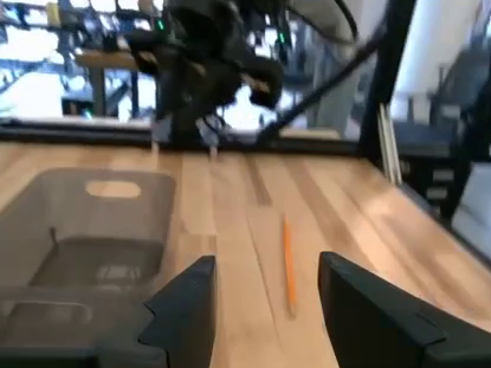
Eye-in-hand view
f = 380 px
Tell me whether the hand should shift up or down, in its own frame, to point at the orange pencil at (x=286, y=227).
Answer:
down
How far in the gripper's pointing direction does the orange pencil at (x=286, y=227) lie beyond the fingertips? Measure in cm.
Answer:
36.1
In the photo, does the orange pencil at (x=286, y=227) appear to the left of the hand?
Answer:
no
